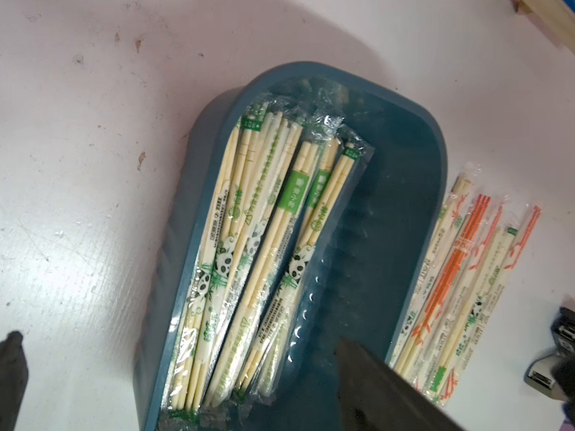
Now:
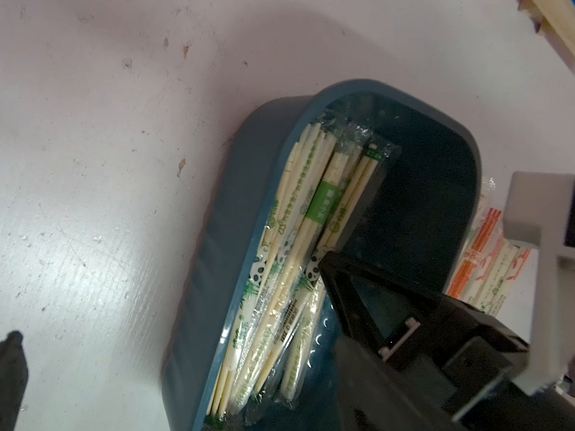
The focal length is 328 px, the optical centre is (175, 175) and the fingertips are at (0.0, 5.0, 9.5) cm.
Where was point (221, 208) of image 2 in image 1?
[179, 198]
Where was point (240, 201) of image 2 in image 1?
[190, 189]
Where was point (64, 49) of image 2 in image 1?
[14, 48]
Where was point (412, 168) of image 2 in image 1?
[383, 155]
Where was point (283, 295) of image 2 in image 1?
[259, 288]
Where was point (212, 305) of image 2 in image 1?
[167, 295]
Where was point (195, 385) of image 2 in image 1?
[151, 377]
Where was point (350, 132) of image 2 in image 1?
[317, 122]
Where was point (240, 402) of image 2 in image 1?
[220, 396]
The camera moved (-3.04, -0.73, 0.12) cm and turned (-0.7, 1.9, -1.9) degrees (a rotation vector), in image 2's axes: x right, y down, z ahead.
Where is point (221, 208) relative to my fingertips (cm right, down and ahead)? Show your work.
In image 1: (179, 198)
Lens distortion: small
With the camera's turn undone = (179, 198) rotated by (0.7, -1.9, 1.9) degrees = (167, 194)
Disparity in x = 167 - 221 = -54 px
Pixels from centre = 167 - 175 = -8 px
Depth = (focal length * move right - pixels from centre * move ahead) / disparity = (328 * (-3.04) - (-8) * 0.12) / (-54) = (-997.12 - (-0.96)) / (-54) = -996.16 / (-54) = 18.4 cm
Right of the camera ≈ 2.6 cm
Down from the camera ≈ 1.7 cm
From the fingertips = (right, down, depth) - fingertips = (2.6, 1.7, 18.4) - (0.0, 5.0, 9.5) = (2.6, -3.3, 8.9) cm
Between the fingers? no
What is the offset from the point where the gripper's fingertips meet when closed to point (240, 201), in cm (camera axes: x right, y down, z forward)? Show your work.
In image 1: (190, 189)
Lens distortion: small
With the camera's turn undone = (190, 189) rotated by (0.7, -1.9, 1.9) degrees = (179, 185)
Disparity in x = 179 - 240 = -61 px
Pixels from centre = 179 - 175 = 4 px
Depth = (focal length * move right - pixels from centre * move ahead) / disparity = (328 * (-3.04) - 4 * 0.12) / (-61) = (-997.12 - 0.48) / (-61) = -997.6 / (-61) = 16.4 cm
Right of the camera = (x - centre x) * depth / focal length = (240 - 175) * 16.4 / 328 = 3.2 cm
Down from the camera = (y - centre y) * depth / focal length = (201 - 175) * 16.4 / 328 = 1.3 cm
From the fingertips = (right, down, depth) - fingertips = (3.2, 1.3, 16.4) - (0.0, 5.0, 9.5) = (3.2, -3.7, 6.9) cm
Between the fingers? no
